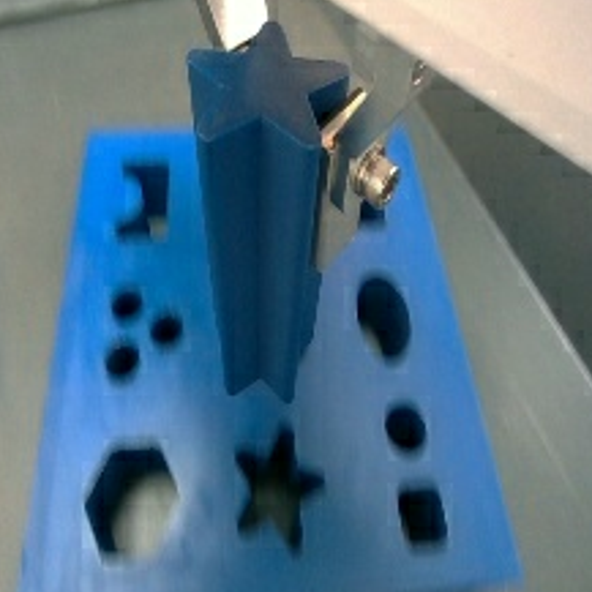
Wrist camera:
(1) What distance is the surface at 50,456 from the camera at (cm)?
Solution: 19.9 cm.
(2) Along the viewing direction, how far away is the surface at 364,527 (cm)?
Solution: 20.5 cm.
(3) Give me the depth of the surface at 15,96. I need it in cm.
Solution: 35.6 cm.
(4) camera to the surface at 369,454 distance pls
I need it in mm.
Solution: 220 mm.
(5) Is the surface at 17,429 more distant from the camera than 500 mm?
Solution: No.
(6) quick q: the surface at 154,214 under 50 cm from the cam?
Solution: Yes.
